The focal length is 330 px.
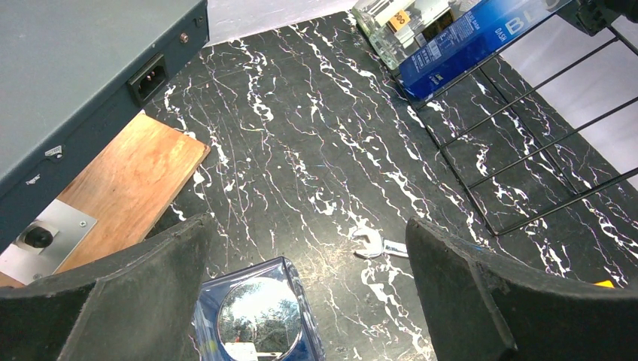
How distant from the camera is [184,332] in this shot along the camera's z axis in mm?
119

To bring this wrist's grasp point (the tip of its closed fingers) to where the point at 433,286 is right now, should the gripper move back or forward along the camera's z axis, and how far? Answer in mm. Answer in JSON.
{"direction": "back", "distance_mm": 33}

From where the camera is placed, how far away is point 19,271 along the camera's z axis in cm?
38.3

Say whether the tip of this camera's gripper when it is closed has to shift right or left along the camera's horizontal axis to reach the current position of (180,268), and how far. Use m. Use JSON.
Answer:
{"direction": "left", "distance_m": 0.045}

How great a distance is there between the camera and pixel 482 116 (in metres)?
0.616

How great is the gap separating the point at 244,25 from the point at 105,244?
1.476 ft

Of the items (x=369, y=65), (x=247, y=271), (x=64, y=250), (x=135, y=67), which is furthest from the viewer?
(x=369, y=65)

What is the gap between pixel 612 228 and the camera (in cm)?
54.0

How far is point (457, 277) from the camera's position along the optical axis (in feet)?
0.321

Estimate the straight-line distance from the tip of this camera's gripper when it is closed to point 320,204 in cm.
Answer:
34.1

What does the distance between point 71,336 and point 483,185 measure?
0.587 metres

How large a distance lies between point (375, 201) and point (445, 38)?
298mm

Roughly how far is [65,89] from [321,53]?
0.525 metres

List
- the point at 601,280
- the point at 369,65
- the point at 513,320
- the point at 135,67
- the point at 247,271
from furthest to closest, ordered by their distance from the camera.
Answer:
the point at 369,65
the point at 601,280
the point at 135,67
the point at 247,271
the point at 513,320

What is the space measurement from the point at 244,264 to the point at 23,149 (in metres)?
0.311

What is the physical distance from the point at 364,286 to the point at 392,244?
0.075 meters

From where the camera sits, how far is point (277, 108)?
56.0cm

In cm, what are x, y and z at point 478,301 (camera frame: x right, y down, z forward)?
(4.4, 3.2, 8.7)

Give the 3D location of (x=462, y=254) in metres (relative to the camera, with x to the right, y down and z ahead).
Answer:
(0.045, 0.021, 0.097)

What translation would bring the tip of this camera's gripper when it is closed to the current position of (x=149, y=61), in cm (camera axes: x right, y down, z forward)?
(-10.1, -9.5, 5.4)

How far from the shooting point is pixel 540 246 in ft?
1.663

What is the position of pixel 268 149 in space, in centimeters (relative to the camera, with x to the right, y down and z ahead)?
(-7.2, -5.5, 52.2)

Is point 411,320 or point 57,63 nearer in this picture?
point 57,63

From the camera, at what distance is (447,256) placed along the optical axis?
0.106m

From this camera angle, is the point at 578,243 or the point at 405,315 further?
the point at 578,243

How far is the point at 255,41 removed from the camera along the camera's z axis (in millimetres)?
626

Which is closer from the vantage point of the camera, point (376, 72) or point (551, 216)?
point (551, 216)
